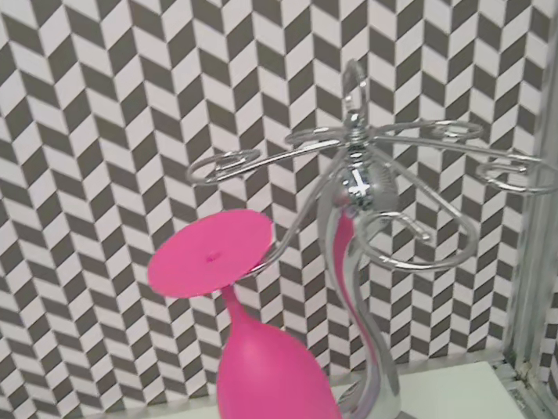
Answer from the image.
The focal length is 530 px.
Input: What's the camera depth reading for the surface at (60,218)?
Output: About 51.5cm
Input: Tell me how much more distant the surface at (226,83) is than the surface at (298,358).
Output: About 15.4cm
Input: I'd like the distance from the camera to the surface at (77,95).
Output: About 47.8cm
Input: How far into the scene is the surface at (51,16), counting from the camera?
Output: About 45.3cm
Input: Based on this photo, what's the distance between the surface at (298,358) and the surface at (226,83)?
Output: About 25.6cm
